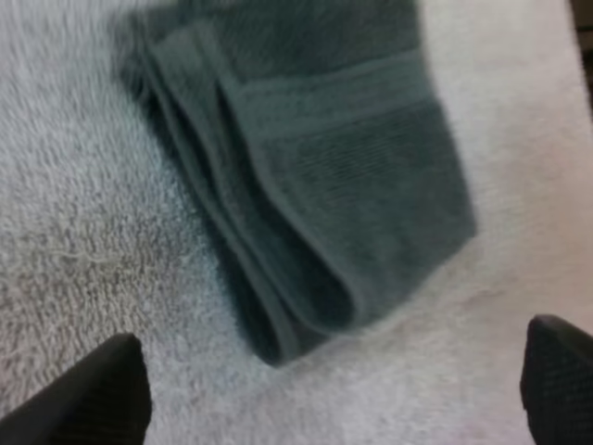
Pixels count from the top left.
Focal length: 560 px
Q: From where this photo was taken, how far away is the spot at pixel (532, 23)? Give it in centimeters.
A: Roughly 31.1 cm from the viewpoint.
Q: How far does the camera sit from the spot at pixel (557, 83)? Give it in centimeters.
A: Around 32.0 cm.
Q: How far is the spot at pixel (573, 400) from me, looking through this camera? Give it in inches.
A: About 3.2 in from the camera.
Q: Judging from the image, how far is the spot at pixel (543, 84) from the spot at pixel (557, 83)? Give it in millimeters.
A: 17 mm or so.
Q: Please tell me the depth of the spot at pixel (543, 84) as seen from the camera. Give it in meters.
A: Maybe 0.309 m.
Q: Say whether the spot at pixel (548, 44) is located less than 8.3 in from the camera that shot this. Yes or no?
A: No
